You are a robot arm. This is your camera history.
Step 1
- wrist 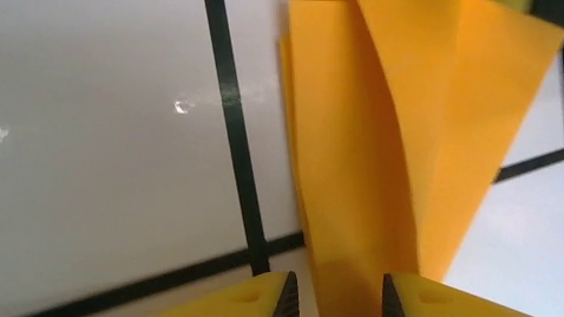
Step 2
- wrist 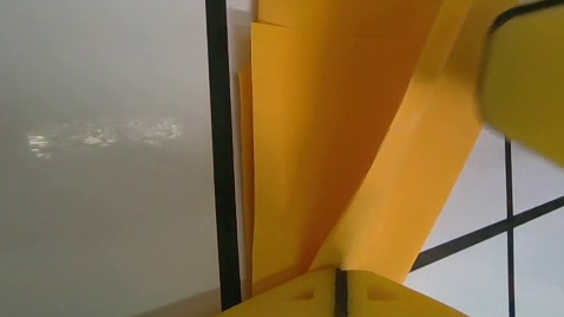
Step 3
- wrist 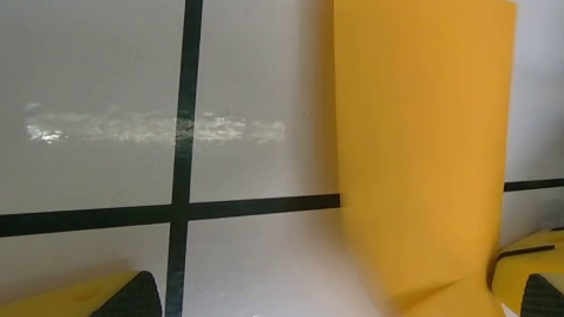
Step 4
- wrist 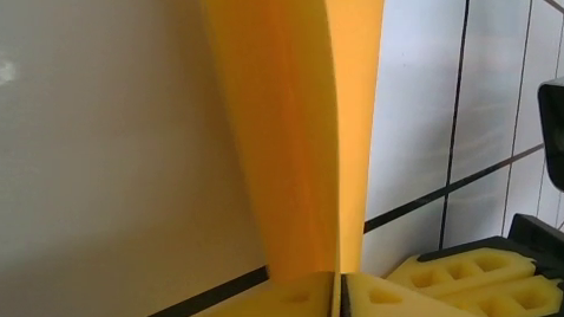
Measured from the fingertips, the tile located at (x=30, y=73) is 0.067 m away.
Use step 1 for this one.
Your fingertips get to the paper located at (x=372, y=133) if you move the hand 0.007 m to the right, 0.022 m up and 0.027 m forward.
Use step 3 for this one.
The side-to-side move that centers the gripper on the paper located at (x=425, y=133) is 0.028 m to the right.
